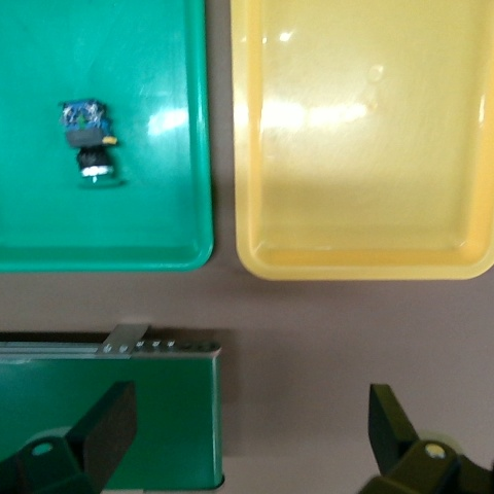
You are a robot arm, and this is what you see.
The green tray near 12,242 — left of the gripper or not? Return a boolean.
True
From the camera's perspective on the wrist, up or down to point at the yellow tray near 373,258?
up
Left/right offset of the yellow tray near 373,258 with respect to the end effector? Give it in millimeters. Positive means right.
106
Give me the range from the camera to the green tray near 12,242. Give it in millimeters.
407
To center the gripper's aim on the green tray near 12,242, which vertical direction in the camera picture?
up
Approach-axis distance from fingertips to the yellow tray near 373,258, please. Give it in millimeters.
250
